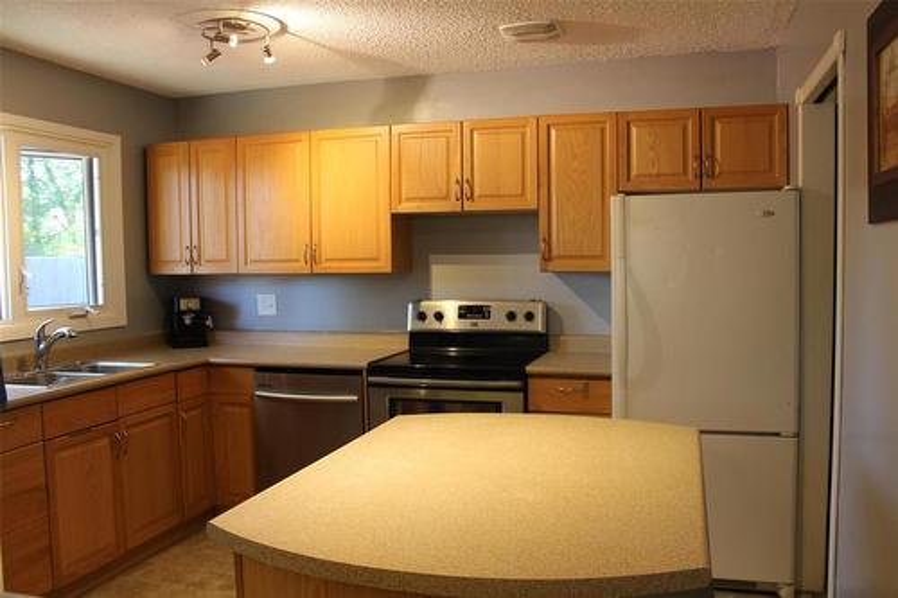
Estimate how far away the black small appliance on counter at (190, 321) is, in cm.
401.2
